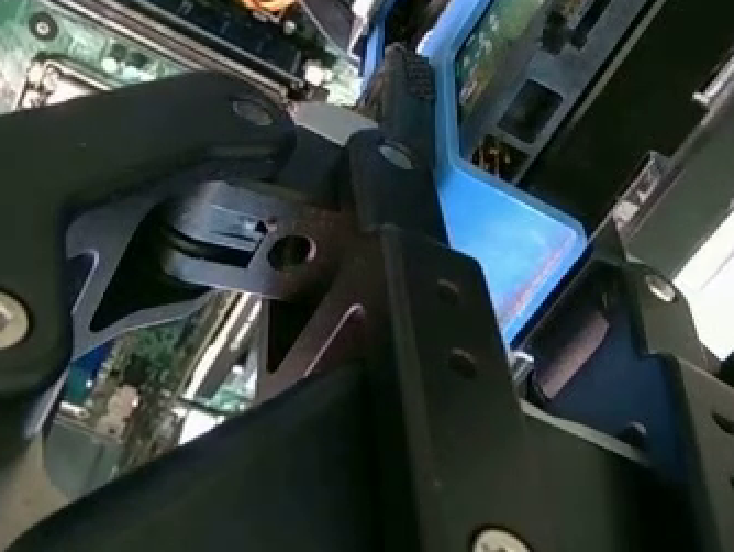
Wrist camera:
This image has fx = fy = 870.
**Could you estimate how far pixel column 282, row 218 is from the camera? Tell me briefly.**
11.0 cm or so.

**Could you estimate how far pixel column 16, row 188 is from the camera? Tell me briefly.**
8.1 cm or so.

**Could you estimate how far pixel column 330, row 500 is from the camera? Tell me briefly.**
7.2 cm or so.

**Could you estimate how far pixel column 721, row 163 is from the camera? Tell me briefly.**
20.4 cm or so.

